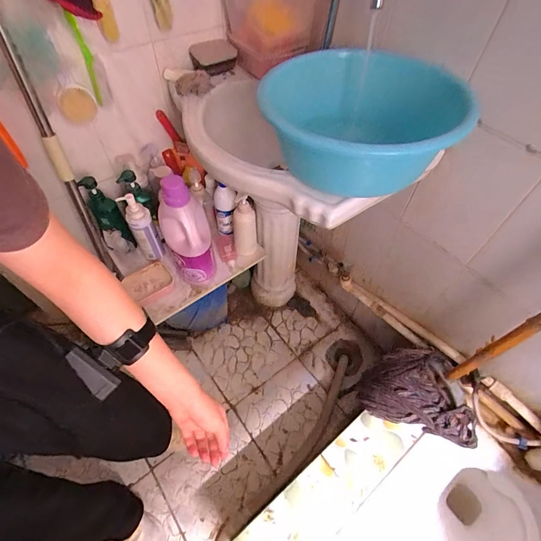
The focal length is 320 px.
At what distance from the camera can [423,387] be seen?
2.907ft

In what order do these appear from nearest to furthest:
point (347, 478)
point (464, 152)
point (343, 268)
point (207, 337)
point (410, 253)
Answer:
point (464, 152) < point (347, 478) < point (410, 253) < point (343, 268) < point (207, 337)

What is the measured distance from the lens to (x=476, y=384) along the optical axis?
0.843 meters

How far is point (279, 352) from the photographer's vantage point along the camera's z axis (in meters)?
1.221

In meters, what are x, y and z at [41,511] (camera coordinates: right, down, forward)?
(-0.366, 0.385, 0.515)

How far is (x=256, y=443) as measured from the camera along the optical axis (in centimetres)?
105.4

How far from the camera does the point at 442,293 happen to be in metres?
0.893

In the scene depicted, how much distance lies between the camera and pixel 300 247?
1191 mm

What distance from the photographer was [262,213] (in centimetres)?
90.5

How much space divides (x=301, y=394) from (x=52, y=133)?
1033 mm

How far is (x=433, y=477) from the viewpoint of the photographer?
2.765 ft

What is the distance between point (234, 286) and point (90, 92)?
785mm

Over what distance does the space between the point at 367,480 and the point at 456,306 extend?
506mm

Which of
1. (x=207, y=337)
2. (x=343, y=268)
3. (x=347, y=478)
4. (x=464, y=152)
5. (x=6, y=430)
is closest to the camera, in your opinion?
(x=6, y=430)

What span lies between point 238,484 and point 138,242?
2.590 feet

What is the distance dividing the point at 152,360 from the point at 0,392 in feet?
0.684

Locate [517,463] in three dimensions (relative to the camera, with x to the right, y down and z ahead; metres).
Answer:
(0.638, 0.497, 0.834)

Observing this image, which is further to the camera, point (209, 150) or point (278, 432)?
point (278, 432)

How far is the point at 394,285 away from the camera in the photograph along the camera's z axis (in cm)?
104.1

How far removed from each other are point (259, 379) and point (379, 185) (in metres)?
0.864

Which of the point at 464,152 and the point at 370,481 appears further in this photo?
the point at 370,481

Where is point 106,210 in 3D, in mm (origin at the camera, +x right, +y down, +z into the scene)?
(-432, -158, 848)

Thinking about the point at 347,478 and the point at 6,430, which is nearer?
the point at 6,430
